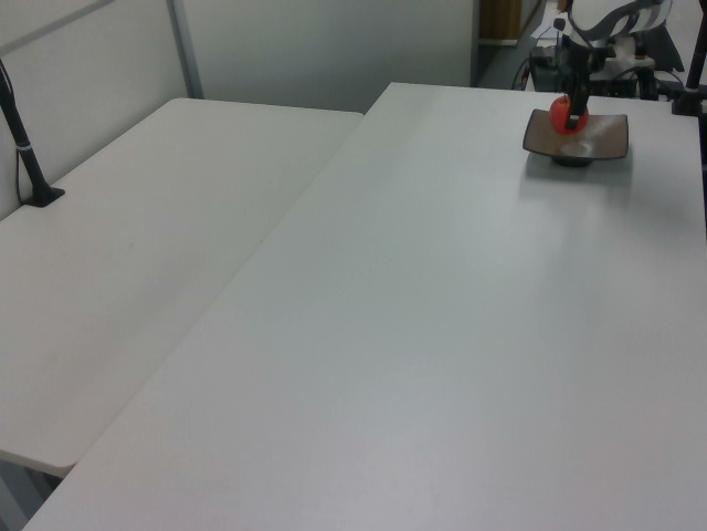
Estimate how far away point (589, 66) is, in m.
1.329
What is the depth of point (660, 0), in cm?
104.9
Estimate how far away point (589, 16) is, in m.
1.149
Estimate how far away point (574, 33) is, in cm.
130.8
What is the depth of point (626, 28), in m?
1.168
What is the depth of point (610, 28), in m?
1.141
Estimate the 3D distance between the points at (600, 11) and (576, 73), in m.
0.267
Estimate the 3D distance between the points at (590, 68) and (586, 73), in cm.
1.3
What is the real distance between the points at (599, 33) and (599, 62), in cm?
17.7
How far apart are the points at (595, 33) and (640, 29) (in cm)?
9.4
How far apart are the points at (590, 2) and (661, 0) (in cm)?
12.3
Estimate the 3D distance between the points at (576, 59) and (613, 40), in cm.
7.6
